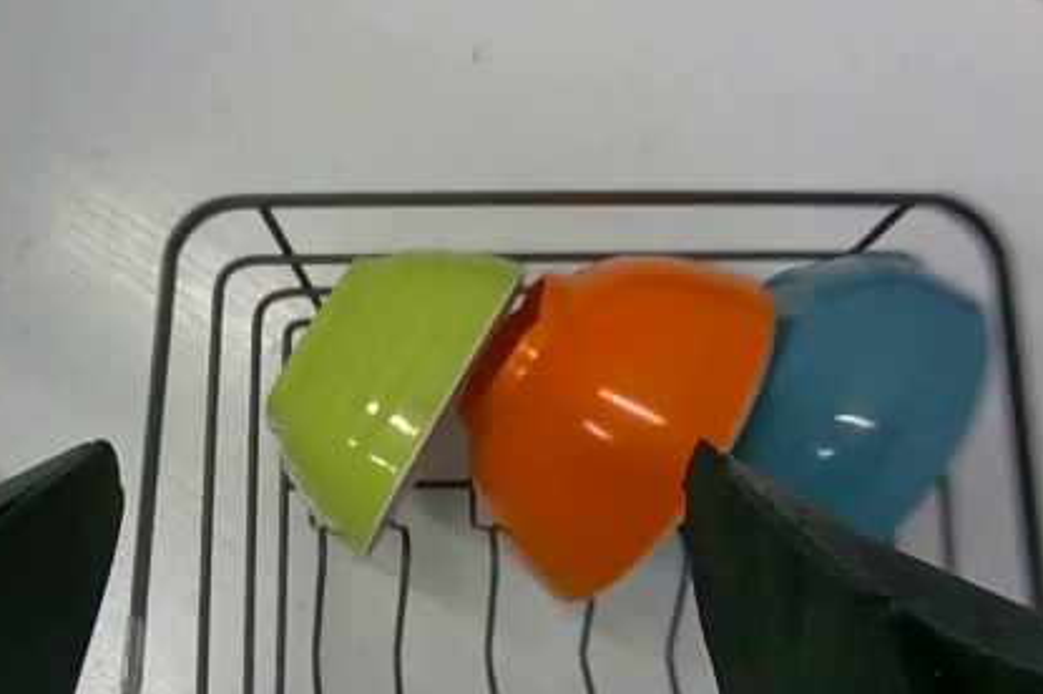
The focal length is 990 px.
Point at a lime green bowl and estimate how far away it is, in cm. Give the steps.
Location: (358, 398)
Edges: (307, 493), (443, 253)
Span in the image = sqrt((443 - 307)^2 + (493 - 253)^2) = 276 px
True span: about 7.9 cm
Depth = focal length * true span / span in the image = 990 * 7.9 / 276 = 28.3 cm
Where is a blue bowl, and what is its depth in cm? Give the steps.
Location: (860, 416)
Edges: (777, 338), (960, 437)
Span in the image = sqrt((960 - 777)^2 + (437 - 338)^2) = 208 px
True span: about 5.2 cm
Depth = focal length * true span / span in the image = 990 * 5.2 / 208 = 24.8 cm
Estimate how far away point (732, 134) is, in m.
0.406
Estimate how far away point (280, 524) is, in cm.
38.7
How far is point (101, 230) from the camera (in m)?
0.409
